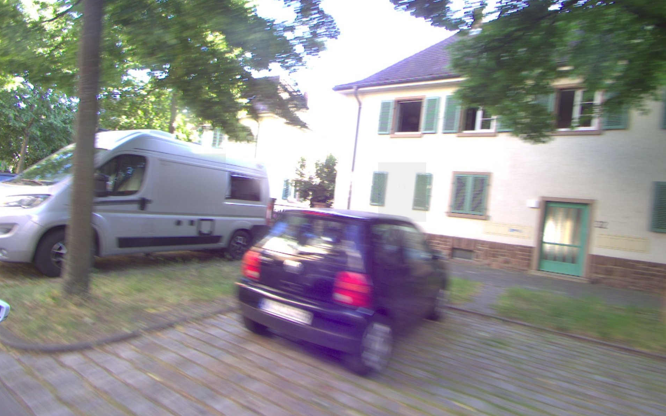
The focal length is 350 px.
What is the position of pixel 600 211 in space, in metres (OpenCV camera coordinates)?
(7.96, 0.09, 10.24)

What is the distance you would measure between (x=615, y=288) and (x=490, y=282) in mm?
4366

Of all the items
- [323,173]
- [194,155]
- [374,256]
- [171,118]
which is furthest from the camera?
[323,173]

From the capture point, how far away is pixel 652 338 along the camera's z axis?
4878 mm

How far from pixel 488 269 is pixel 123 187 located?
402 inches

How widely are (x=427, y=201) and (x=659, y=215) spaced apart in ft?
21.2

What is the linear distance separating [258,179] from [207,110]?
11.4 ft

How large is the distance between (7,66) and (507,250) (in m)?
12.5

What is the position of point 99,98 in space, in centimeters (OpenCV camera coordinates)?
(-253, -114, 378)

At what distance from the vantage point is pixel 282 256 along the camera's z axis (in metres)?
3.49

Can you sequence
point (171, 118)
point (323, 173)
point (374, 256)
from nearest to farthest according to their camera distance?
point (374, 256) < point (171, 118) < point (323, 173)

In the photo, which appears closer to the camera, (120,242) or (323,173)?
(120,242)

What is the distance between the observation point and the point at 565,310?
6.02 meters

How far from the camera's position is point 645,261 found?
9.64 metres

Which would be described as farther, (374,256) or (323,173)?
(323,173)

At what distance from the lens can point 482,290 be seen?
732 cm

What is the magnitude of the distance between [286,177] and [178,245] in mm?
15650

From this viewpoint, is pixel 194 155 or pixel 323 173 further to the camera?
pixel 323 173

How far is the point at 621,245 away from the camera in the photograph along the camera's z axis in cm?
994

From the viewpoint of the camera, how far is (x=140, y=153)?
6.06m

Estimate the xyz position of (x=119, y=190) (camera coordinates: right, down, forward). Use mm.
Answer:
(-3988, -316, 6495)

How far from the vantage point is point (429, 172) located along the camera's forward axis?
42.6ft

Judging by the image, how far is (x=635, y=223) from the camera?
32.2 feet
